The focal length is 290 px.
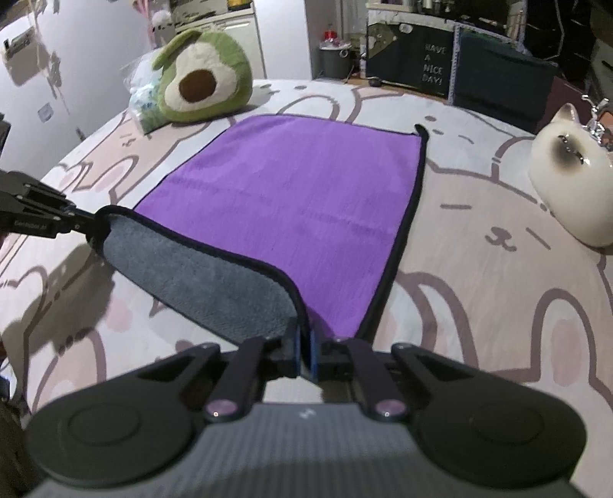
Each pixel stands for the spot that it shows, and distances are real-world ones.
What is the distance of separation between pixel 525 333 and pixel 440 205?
0.151m

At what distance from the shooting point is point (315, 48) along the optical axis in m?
1.750

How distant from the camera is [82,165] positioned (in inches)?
17.35

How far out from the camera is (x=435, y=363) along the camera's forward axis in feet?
0.246

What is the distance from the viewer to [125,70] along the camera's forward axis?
383mm

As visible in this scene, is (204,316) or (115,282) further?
(115,282)

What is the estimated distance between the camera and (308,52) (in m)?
1.722

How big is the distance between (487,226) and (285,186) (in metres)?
0.214

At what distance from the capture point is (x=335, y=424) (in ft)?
0.172

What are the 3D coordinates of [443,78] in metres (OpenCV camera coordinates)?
(0.934, -1.236, 1.486)

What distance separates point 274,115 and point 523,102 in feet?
3.199

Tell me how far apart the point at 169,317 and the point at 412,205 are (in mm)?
244

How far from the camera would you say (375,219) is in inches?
10.01

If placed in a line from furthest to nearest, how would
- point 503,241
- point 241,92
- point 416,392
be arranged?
point 241,92, point 503,241, point 416,392

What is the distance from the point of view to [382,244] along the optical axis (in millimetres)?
236

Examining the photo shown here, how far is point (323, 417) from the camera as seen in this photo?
0.180ft

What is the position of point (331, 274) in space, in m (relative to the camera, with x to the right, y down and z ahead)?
(0.019, 0.012, 0.223)

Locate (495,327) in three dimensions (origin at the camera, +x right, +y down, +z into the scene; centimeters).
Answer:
(14.7, 5.3, 18.2)

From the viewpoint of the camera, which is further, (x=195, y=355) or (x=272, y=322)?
(x=272, y=322)

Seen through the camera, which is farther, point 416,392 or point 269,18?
point 269,18

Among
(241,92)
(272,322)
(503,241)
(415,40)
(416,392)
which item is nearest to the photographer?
(416,392)

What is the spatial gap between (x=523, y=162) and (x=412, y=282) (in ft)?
0.969

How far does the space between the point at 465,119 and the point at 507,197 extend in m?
0.207
